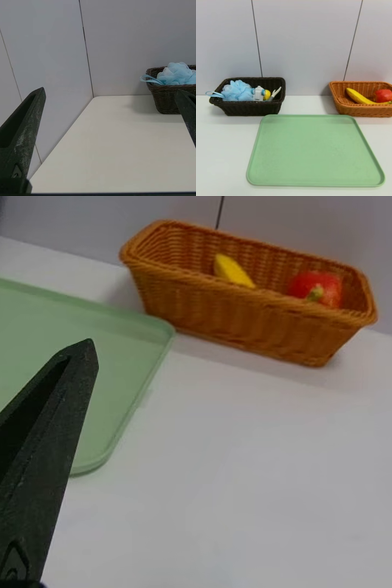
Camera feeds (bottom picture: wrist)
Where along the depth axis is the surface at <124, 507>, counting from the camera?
Around 345 millimetres.

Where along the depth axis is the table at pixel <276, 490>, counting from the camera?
Around 381 millimetres.

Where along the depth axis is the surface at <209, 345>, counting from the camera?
Around 561 millimetres.

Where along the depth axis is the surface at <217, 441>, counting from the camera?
Around 420 millimetres.

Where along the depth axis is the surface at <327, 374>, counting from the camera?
Around 552 millimetres.

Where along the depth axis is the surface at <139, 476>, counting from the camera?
Around 371 millimetres.

